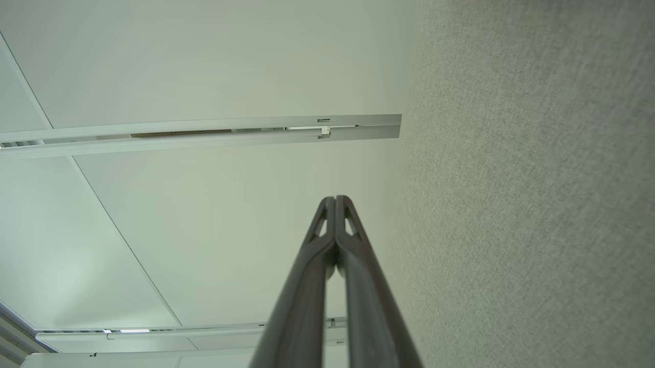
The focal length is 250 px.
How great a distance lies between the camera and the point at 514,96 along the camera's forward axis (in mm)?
161

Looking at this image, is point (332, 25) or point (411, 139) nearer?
point (411, 139)

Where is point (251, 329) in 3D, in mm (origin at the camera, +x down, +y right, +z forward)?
(768, -392, 1290)

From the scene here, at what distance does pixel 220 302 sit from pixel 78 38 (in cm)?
108.6

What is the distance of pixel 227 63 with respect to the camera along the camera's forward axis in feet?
2.053

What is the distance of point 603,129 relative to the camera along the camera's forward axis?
11.1cm

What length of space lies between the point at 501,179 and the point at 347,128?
1.902 feet

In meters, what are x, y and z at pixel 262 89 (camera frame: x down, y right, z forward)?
(-0.244, -0.171, 0.662)

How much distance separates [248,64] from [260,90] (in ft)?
0.221

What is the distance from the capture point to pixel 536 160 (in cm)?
14.8

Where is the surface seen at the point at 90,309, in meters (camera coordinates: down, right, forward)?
(0.622, -1.142, 1.155)

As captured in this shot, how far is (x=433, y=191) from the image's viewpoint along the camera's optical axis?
0.278 metres

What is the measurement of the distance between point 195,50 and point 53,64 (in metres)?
0.377

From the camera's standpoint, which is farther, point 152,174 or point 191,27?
point 152,174

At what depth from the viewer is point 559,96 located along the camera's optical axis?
0.131 m

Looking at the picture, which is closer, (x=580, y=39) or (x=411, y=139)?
(x=580, y=39)

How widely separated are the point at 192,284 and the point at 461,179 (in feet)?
3.911

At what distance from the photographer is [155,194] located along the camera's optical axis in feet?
2.687

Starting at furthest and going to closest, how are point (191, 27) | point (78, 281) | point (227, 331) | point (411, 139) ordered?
point (227, 331) → point (78, 281) → point (191, 27) → point (411, 139)

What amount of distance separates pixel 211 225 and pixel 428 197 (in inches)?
32.56

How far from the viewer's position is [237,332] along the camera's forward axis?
51.32 inches

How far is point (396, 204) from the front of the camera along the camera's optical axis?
1.404 ft

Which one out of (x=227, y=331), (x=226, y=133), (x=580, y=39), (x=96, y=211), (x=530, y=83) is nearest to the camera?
(x=580, y=39)
